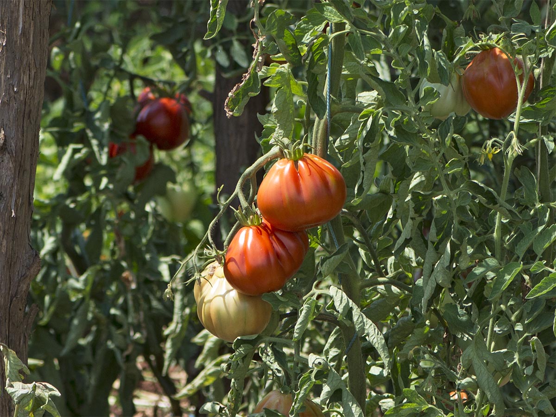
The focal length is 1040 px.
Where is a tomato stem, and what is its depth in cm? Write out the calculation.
Location: (225, 207)
Endpoints: (170, 291), (275, 146)
Apparent size = √((275 - 170)² + (291 - 146)²) = 179 px
Physical size ≈ 18.5 cm
Distance = focal length · physical size / apparent size = 1040 · 18.5 / 179 = 107.5 cm
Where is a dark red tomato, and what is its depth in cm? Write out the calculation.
Location: (301, 193)
Endpoints: (258, 205), (344, 181)
Apparent size = √((344 - 258)² + (205 - 181)²) = 89 px
Physical size ≈ 9.0 cm
Distance = focal length · physical size / apparent size = 1040 · 9.0 / 89 = 105.2 cm
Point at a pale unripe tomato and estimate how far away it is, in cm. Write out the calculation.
Location: (228, 306)
Endpoints: (195, 282), (260, 331)
Apparent size = √((260 - 195)² + (331 - 282)²) = 81 px
Physical size ≈ 8.6 cm
Distance = focal length · physical size / apparent size = 1040 · 8.6 / 81 = 110.4 cm
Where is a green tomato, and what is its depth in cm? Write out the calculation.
Location: (447, 98)
Endpoints: (419, 89), (470, 106)
Apparent size = √((470 - 419)² + (106 - 89)²) = 54 px
Physical size ≈ 6.3 cm
Distance = focal length · physical size / apparent size = 1040 · 6.3 / 54 = 121.3 cm
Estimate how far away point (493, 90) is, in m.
1.131
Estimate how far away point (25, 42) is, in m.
1.121
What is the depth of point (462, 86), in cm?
118.3
